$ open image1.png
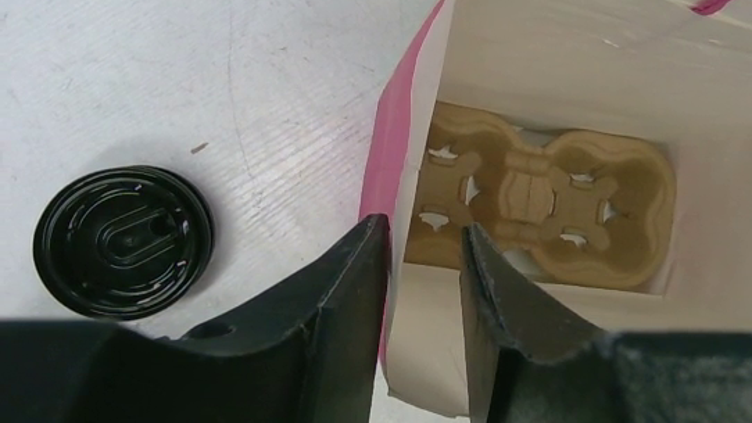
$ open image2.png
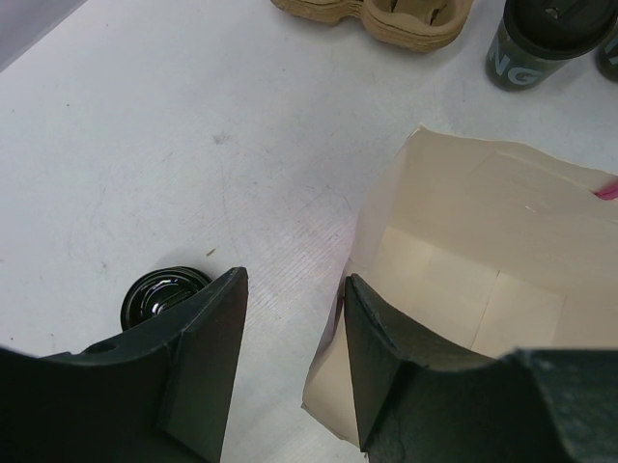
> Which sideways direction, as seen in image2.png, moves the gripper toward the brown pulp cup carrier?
right
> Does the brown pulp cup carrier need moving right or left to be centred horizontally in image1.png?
left
